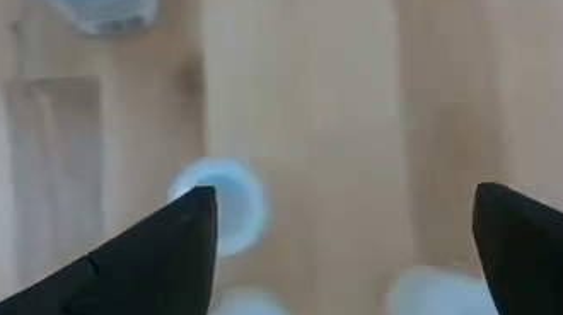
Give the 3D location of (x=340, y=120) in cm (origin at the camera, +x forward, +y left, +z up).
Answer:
(24.0, -2.6, 1.7)

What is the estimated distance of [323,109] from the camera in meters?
0.239

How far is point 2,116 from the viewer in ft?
0.740

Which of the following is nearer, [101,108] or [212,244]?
[212,244]

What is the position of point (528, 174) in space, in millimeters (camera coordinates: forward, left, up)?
(246, -111, -7)

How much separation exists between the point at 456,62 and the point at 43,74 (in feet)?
0.589

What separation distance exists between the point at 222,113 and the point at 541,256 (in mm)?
169

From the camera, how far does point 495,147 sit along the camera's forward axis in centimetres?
24.6

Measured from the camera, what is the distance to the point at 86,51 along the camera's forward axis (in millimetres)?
231

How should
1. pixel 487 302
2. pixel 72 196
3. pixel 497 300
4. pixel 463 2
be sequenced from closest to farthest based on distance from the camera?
pixel 497 300 < pixel 487 302 < pixel 72 196 < pixel 463 2

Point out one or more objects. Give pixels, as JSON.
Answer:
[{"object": "round bottle tops", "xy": [236, 208]}]

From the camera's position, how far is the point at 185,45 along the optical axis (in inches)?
9.29

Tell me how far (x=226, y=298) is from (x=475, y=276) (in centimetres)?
10.6

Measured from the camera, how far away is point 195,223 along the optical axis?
0.294ft

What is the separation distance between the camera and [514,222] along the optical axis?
90 mm

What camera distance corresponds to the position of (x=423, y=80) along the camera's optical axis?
24.5cm

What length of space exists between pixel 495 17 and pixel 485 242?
182 mm
